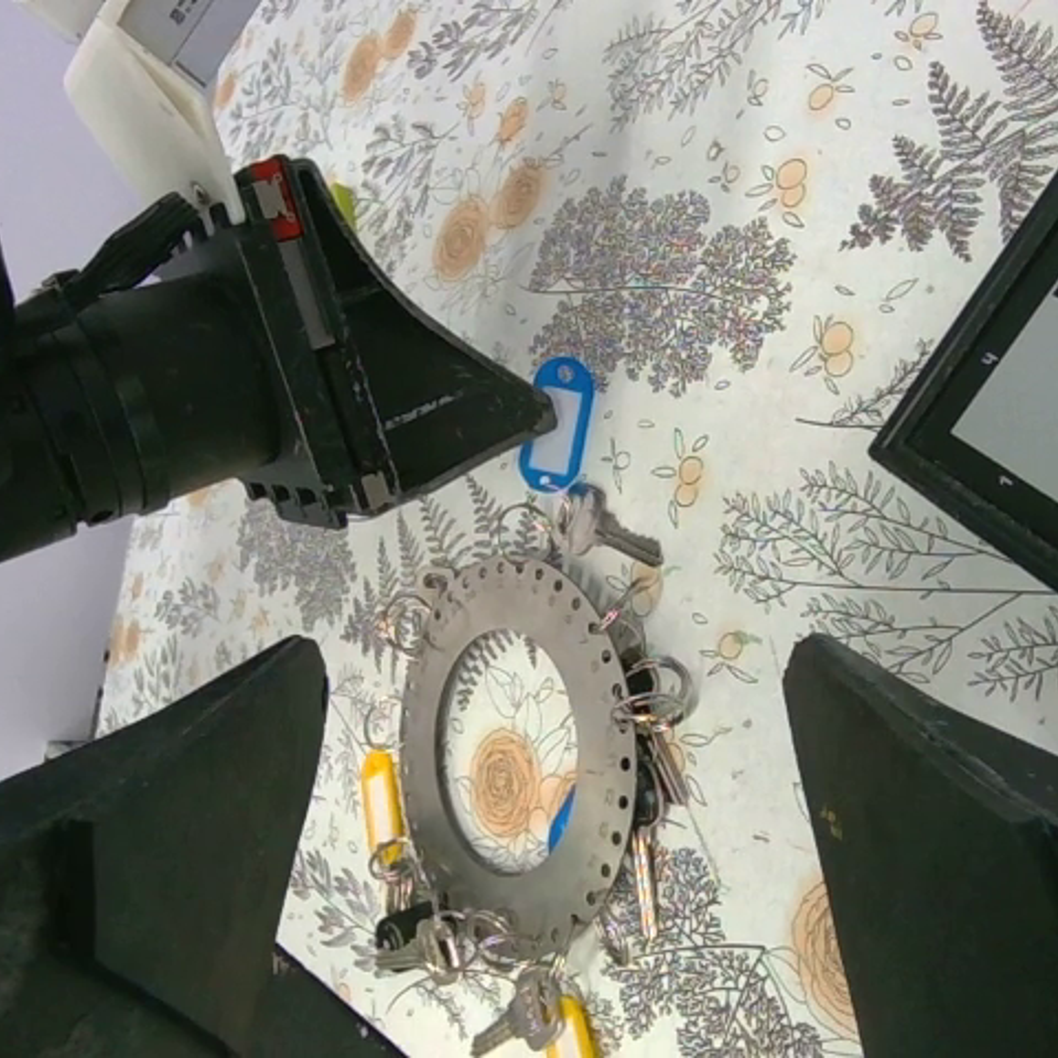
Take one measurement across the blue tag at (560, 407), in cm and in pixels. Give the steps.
Actual size ≈ 5.0 cm
Edges: (546, 489), (569, 357)
Size in pixels = √((569 − 546)² + (489 − 357)²) = 134 px
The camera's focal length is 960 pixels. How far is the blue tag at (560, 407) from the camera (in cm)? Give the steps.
Depth = focal length × actual size / size in pixels = 960 × 5.0 / 134 = 35.8 cm
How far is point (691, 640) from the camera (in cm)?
29.4
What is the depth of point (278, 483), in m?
0.28
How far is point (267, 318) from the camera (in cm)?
24.2
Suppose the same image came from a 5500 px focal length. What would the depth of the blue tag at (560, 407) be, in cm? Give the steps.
Depth = focal length × actual size / size in pixels = 5500 × 5.0 / 134 = 205.2 cm
